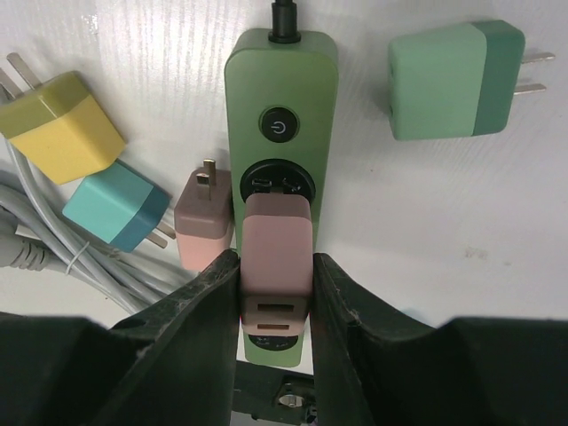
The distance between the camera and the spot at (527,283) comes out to 0.242 m.
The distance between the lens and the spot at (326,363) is 0.096 m.
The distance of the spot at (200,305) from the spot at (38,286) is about 0.288 m.
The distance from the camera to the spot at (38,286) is 0.295 m.
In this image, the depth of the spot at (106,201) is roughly 0.189 m.
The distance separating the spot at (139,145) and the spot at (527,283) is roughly 0.271 m.
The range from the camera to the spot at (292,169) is 0.161 m.
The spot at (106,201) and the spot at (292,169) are 0.106 m apart.
